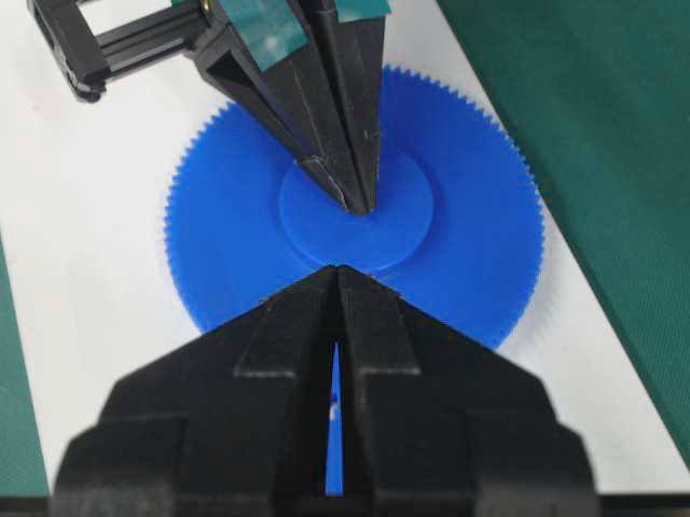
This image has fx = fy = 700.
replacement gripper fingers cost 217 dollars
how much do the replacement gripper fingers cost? 217 dollars
Distance from camera to the large gear at (463, 237): does it exceed 500 mm? Reply YES or NO. NO.
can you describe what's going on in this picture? a blue round piece with a finely toothed edge and a raised round middle lies on a white surface, with green showing on both sides. dark gripper fingers with teal parts reach over it from the top, and more black gripper parts come in from the bottom.
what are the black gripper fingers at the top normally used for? grabbing and holding things
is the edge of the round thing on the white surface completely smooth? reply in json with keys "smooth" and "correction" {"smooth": false, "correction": "the edge has small teeth all the way around"}
